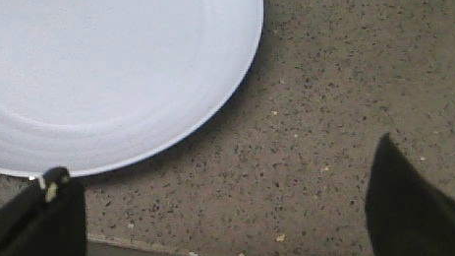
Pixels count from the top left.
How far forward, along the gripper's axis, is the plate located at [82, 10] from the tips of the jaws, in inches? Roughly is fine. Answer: 9 in.
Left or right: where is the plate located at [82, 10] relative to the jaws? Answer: Left.
